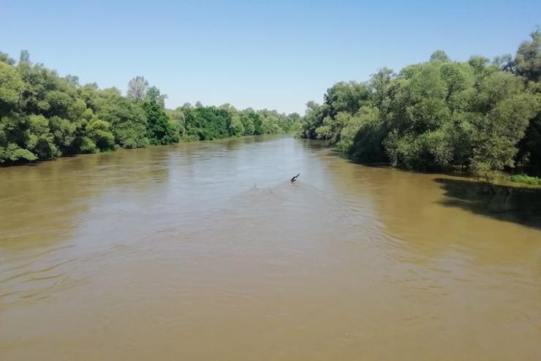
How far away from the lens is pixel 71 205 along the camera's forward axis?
21.5 metres

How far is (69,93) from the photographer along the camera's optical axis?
4909 cm

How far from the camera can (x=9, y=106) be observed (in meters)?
36.7

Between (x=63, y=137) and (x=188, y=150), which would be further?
(x=188, y=150)

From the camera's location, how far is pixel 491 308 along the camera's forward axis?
9891 millimetres

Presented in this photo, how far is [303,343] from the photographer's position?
8258 millimetres

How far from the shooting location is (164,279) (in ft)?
38.0

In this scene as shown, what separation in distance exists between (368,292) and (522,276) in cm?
500

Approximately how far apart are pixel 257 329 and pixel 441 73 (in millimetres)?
34436

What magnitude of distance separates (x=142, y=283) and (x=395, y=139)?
30.7 m

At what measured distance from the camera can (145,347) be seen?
812 centimetres

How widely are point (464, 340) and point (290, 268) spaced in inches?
214

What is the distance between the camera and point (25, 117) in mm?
39031

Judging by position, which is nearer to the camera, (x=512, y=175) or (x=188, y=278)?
(x=188, y=278)

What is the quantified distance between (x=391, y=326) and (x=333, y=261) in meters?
4.33

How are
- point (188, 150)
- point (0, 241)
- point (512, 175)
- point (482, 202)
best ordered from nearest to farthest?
1. point (0, 241)
2. point (482, 202)
3. point (512, 175)
4. point (188, 150)

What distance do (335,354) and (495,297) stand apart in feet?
17.7

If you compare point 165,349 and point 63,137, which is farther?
point 63,137

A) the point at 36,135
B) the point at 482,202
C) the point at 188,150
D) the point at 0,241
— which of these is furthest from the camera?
the point at 188,150

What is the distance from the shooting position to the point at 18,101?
123ft

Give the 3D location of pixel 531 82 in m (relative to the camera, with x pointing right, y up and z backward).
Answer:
(18.95, 7.10, -28.88)

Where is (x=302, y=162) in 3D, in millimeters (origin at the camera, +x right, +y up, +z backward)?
(3666, 2065, -45781)

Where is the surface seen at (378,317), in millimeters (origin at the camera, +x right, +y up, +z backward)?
(2552, -3244, -9398)
